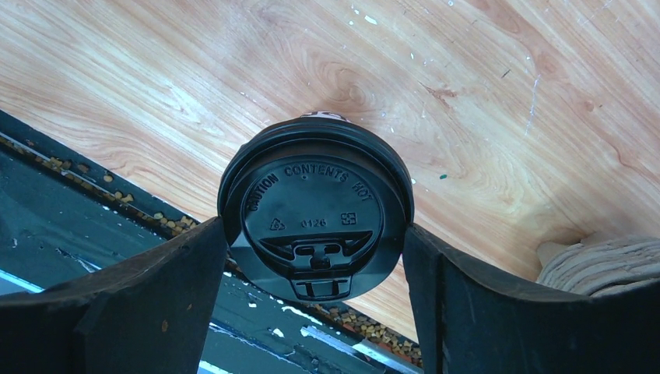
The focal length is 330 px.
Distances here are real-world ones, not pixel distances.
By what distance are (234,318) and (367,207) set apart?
0.266 metres

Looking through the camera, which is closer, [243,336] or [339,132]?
[339,132]

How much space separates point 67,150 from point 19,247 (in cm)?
10.3

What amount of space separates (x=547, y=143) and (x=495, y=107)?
55 mm

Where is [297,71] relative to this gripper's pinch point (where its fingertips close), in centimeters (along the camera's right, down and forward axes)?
(-1.5, -10.0, 9.2)

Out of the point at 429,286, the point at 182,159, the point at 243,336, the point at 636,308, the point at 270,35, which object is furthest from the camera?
the point at 243,336

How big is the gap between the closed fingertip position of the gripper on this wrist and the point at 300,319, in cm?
22.5

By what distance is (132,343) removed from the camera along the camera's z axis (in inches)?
3.03

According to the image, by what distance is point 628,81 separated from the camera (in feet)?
0.794

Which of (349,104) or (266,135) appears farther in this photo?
(349,104)

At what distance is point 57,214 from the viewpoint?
29.0 centimetres

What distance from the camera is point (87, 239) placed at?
30.0cm

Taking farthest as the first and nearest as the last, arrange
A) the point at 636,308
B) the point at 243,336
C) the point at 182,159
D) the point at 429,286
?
the point at 243,336 → the point at 182,159 → the point at 429,286 → the point at 636,308

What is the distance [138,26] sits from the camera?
0.753 feet

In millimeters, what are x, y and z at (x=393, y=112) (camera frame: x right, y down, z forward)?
(50, -55, 253)

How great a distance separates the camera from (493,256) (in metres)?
0.305

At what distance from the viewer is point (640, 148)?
0.263m

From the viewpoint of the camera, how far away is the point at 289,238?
0.455ft

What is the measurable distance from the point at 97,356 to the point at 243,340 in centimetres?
30.8

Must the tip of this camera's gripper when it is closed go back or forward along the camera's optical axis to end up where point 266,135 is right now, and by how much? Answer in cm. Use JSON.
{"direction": "back", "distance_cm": 2.0}

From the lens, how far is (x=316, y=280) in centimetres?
14.4

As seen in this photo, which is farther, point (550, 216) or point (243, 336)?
point (243, 336)

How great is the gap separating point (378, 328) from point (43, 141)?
0.364m

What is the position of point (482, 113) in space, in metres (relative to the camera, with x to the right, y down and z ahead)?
(0.119, -0.054, 0.252)

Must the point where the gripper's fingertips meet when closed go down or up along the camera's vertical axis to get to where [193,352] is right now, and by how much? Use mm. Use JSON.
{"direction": "down", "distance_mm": 38}

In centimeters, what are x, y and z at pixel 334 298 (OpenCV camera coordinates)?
(0.3, 5.1, 15.1)

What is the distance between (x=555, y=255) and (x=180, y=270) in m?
0.296
